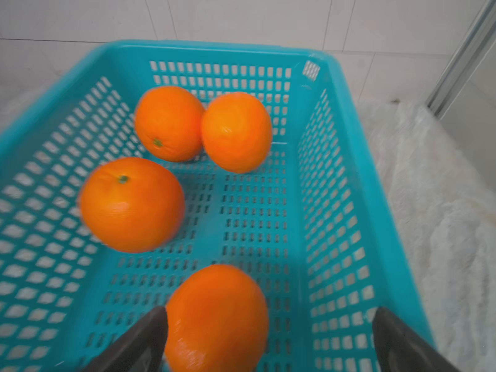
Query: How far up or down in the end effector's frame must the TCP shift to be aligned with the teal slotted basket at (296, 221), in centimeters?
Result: For the arm to point straight at the teal slotted basket at (296, 221), its up/down shift in the gripper frame is 3.9cm down.
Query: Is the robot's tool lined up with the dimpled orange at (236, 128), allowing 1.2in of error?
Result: No.
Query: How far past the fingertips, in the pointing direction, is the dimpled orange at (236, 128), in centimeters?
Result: The gripper's remaining advance to be level with the dimpled orange at (236, 128) is 14.3cm.
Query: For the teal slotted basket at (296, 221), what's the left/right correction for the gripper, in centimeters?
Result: Measured left/right from the fingertips, the teal slotted basket at (296, 221) sits 3.0cm right.
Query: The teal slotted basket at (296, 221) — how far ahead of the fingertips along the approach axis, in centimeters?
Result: Along the gripper's pointing direction, the teal slotted basket at (296, 221) lies ahead of the fingertips by 13.3cm.
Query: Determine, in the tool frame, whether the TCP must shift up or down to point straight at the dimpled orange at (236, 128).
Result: In the gripper's own frame, pointing straight at the dimpled orange at (236, 128) requires the gripper to move up.
